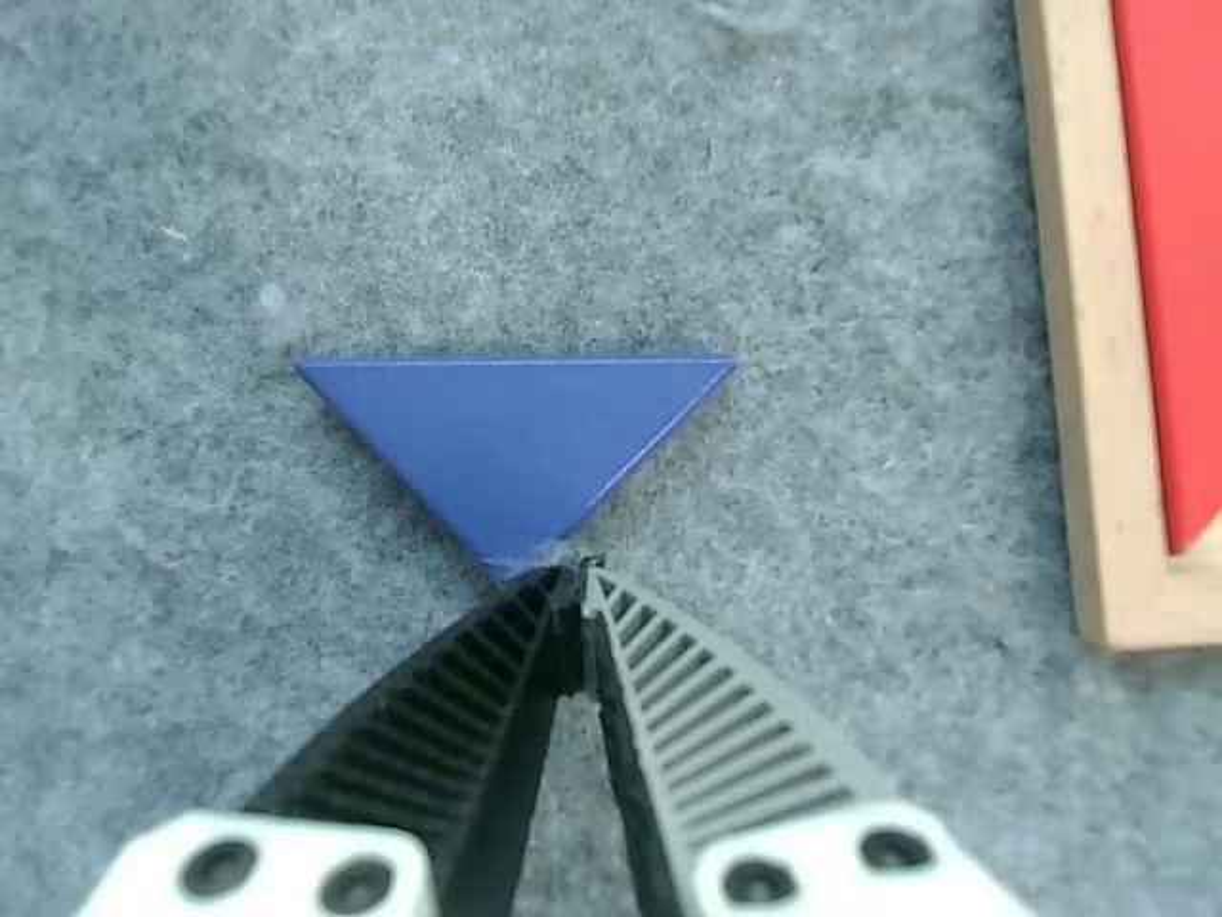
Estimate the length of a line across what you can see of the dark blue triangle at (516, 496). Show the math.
Real size ≈ 3.1 cm
Edges: (515, 355), (517, 573)
Apparent size = sqrt((517 - 515)^2 + (573 - 355)^2) = 218 px
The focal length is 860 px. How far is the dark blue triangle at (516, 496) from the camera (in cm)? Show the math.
Depth = focal length * real size / apparent size = 860 * 3.1 / 218 = 12.2 cm
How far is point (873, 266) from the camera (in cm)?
12.6
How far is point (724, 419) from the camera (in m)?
0.126
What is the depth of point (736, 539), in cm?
12.5
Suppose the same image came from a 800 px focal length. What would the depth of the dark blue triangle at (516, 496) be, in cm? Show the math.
Depth = focal length * real size / apparent size = 800 * 3.1 / 218 = 11.4 cm
